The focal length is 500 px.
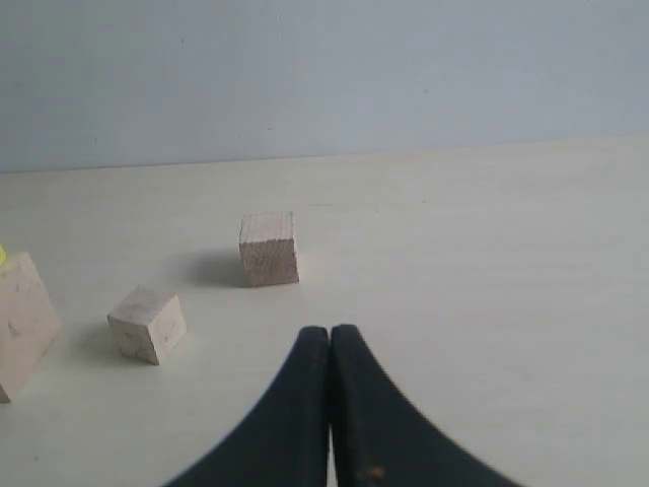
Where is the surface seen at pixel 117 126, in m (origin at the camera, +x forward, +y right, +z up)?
(0.707, -0.289, 0.138)

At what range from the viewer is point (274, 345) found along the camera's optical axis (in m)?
0.403

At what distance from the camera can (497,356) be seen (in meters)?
0.374

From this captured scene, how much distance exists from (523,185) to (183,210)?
406 millimetres

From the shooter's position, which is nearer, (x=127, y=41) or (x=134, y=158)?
(x=127, y=41)

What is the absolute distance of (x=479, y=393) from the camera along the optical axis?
13.74 inches

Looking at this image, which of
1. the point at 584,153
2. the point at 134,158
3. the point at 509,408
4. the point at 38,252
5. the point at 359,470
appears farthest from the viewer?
the point at 134,158

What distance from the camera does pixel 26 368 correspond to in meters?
0.395

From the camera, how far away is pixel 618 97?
0.647 m

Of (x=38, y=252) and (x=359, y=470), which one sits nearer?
(x=359, y=470)

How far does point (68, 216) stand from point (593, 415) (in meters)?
0.582

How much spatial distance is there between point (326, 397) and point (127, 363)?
0.351 meters

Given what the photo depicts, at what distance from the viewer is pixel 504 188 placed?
1.915 ft

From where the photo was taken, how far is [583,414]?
1.080 feet

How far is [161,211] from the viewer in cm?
60.9

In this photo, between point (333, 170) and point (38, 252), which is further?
point (333, 170)

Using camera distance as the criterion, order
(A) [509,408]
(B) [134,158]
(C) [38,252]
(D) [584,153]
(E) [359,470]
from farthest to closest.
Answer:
(B) [134,158] → (D) [584,153] → (C) [38,252] → (A) [509,408] → (E) [359,470]

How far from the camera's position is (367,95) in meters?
0.663

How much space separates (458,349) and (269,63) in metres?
0.439

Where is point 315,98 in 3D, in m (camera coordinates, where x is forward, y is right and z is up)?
(0.669, -0.010, 0.168)

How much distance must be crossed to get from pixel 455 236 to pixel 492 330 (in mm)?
133

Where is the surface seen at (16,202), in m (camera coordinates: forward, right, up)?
(0.663, -0.402, 0.029)

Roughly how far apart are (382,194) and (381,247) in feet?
0.361
